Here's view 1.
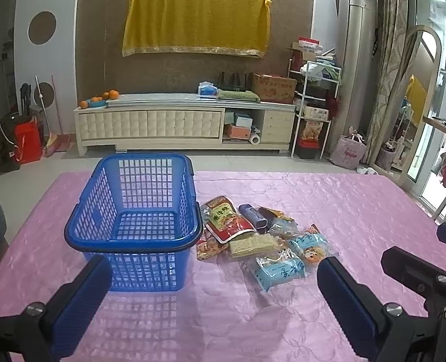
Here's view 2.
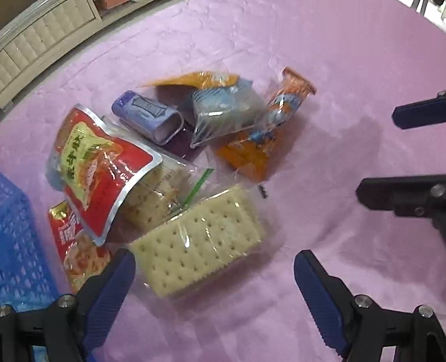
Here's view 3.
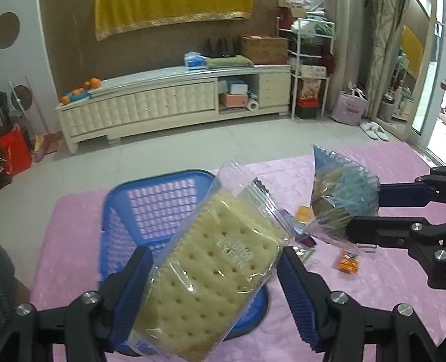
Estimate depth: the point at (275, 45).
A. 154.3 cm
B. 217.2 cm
A. 154.3 cm
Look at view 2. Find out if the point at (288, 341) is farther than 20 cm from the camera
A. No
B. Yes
A. No
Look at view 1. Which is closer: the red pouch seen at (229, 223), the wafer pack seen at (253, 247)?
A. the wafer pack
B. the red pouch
A. the wafer pack
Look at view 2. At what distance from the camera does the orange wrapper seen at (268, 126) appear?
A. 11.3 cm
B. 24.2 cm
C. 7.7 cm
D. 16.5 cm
D. 16.5 cm
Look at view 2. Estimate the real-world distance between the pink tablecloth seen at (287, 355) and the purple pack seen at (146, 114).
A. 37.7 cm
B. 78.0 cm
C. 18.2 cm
C. 18.2 cm
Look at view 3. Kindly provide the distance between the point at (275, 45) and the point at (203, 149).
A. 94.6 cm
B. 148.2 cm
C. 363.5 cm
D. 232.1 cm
A. 94.6 cm
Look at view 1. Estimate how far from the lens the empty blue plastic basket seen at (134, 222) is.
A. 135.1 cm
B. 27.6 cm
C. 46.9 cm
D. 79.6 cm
C. 46.9 cm
